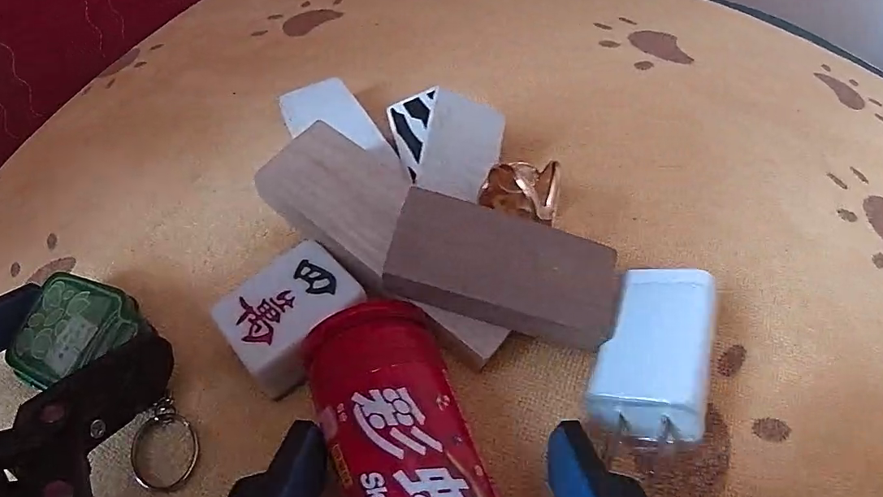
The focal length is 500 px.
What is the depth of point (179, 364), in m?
0.145
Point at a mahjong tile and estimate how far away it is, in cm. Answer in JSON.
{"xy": [283, 315], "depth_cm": 13.1}
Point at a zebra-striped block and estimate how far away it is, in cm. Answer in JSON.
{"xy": [417, 128], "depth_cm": 16.3}
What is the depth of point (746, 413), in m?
0.127
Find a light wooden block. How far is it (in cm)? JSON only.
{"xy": [340, 201], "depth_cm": 14.3}
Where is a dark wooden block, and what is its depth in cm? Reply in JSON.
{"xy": [503, 266], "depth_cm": 12.6}
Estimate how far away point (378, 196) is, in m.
0.143
